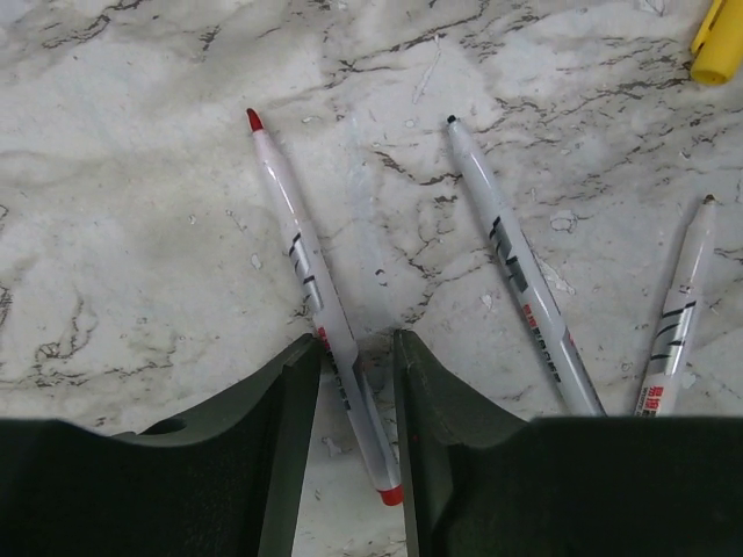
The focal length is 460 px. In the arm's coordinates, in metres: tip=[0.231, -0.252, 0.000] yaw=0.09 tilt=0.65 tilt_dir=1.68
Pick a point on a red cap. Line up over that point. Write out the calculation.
Red cap: pixel (392, 496)
Going straight down, the gripper lands at: (353, 340)
Error right in the image: about 0.013 m
Error up in the image: about -0.058 m
Image right, in the arm's axes = (cos(yaw), sin(yaw)) = (cos(0.09), sin(0.09)) = (0.996, 0.090)
Image up, in the arm's axes = (-sin(yaw), cos(yaw)) = (-0.090, 0.996)
Move = error right * image right + error up * image up = 0.013 * (0.996, 0.090) + (-0.058) * (-0.090, 0.996) = (0.018, -0.057) m
Target = tip + move = (0.231, -0.252) + (0.018, -0.057) = (0.249, -0.309) m
Distance to move = sqrt(0.018^2 + (-0.057)^2) = 0.060 m
Lined up before the move (within 0.02 m)? 0.060 >= 0.02, so no
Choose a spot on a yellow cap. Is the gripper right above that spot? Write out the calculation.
Yellow cap: pixel (718, 43)
Going straight down, the gripper lands at: (353, 340)
Error right in the image: about 0.104 m
Error up in the image: about 0.088 m
Image right, in the arm's axes = (cos(yaw), sin(yaw)) = (cos(0.09), sin(0.09)) = (0.996, 0.090)
Image up, in the arm's axes = (-sin(yaw), cos(yaw)) = (-0.090, 0.996)
Move = error right * image right + error up * image up = 0.104 * (0.996, 0.090) + 0.088 * (-0.090, 0.996) = (0.096, 0.097) m
Target = tip + move = (0.231, -0.252) + (0.096, 0.097) = (0.327, -0.155) m
Distance to move = sqrt(0.096^2 + 0.097^2) = 0.136 m
Lined up (within 0.02 m)? 0.136 >= 0.02, so no
